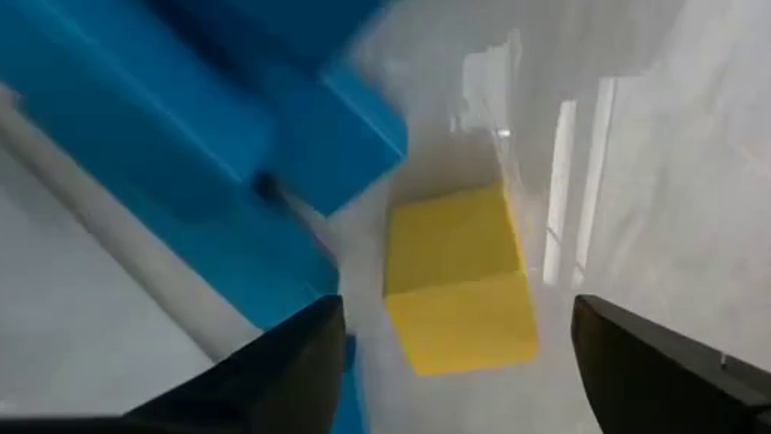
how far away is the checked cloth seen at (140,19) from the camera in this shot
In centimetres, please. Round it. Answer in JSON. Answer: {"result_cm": null}
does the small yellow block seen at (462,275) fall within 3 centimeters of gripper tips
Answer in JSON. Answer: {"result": true}
